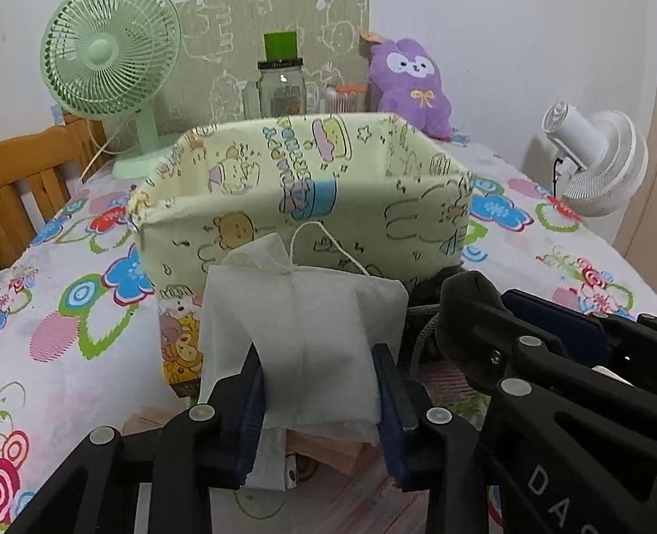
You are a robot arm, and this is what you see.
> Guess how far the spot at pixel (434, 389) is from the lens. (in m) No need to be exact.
Somewhere near 0.18 meters.
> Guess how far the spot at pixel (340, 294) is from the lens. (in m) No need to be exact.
Somewhere near 0.12 meters.
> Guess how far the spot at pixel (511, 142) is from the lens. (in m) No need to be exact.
Somewhere near 0.74 meters.
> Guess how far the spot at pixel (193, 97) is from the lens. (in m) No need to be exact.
Somewhere near 0.57 meters.
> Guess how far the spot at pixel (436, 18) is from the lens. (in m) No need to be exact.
Somewhere near 0.53 meters.
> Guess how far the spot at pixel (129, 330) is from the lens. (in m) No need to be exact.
Somewhere near 0.22 meters.
